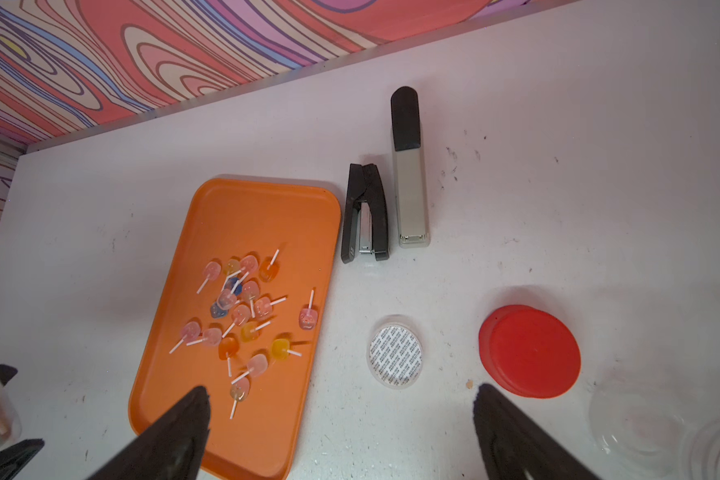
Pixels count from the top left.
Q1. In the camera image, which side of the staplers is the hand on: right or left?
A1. left

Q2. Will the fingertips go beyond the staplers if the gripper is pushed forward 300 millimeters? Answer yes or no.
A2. Yes.

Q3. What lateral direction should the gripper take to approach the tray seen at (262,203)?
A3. left

